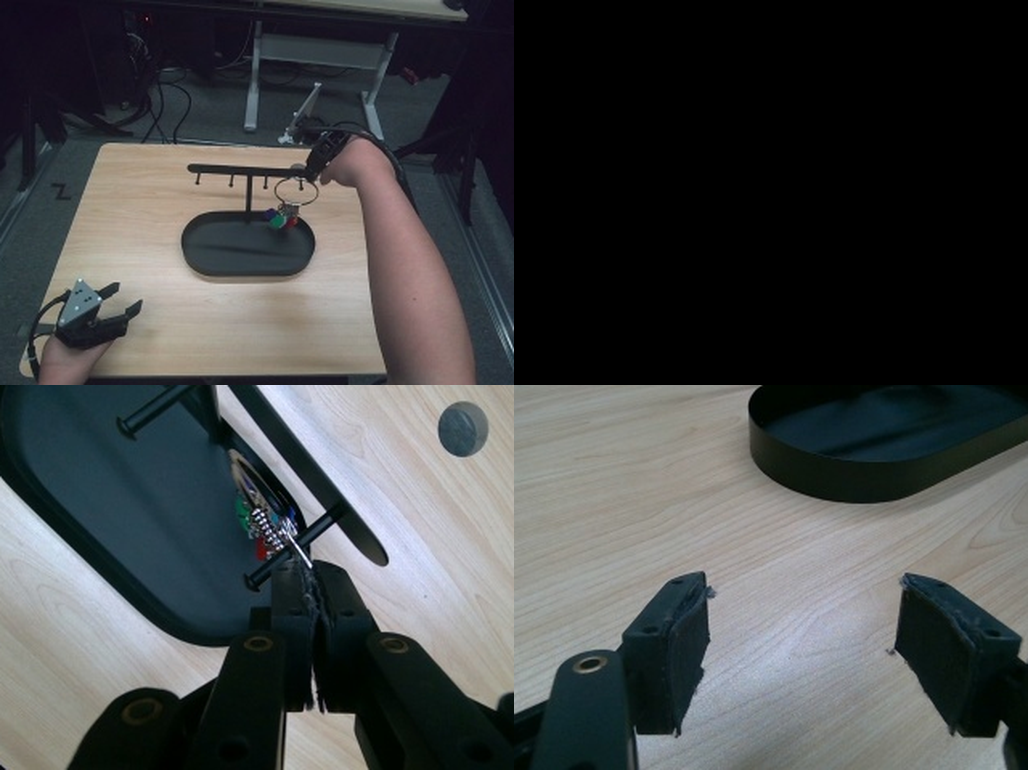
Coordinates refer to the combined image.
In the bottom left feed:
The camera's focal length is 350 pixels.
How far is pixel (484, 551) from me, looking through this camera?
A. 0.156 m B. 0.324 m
B
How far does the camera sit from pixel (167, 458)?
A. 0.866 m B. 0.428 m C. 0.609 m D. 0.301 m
D
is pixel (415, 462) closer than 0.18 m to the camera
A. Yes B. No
B
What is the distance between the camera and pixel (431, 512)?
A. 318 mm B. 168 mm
A
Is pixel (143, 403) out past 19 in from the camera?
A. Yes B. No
B
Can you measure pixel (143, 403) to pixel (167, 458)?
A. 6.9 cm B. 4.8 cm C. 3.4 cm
B
